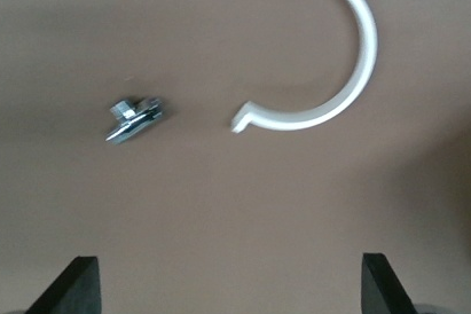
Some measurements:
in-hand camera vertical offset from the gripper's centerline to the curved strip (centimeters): 2.0 up
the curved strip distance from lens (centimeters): 44.5
